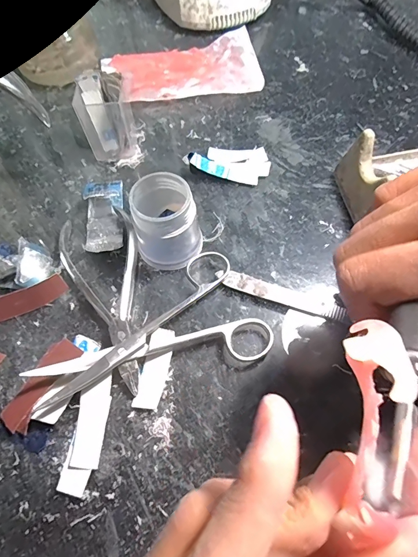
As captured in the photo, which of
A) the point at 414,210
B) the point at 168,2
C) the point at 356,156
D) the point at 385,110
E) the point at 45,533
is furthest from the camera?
the point at 168,2

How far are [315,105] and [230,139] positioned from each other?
86mm

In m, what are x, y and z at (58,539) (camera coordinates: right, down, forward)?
(-0.074, 0.128, 0.179)

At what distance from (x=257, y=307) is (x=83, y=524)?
0.150 metres

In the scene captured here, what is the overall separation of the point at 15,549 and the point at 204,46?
423 mm

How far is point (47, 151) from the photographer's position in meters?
0.301

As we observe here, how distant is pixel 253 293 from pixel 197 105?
18.9cm

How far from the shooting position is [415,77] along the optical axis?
1.105ft

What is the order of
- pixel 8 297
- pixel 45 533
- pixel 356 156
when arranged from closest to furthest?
pixel 45 533, pixel 8 297, pixel 356 156

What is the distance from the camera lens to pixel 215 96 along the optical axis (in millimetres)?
327

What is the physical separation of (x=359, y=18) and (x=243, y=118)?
195mm

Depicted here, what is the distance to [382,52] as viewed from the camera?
0.354 m

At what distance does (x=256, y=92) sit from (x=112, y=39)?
0.547 ft

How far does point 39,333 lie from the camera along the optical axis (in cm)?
22.8

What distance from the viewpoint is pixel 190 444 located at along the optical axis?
19.8 cm

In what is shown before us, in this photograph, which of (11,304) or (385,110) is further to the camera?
(385,110)

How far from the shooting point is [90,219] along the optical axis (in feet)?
0.872

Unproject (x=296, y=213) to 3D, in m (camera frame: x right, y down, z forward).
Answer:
(0.065, -0.048, 0.269)

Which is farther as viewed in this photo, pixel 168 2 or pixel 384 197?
pixel 168 2

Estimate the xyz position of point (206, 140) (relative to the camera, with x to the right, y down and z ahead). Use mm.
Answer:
(-2, -115, 302)

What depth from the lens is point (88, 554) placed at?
176mm

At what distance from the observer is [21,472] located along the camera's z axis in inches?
7.56

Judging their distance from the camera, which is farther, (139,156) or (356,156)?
(139,156)
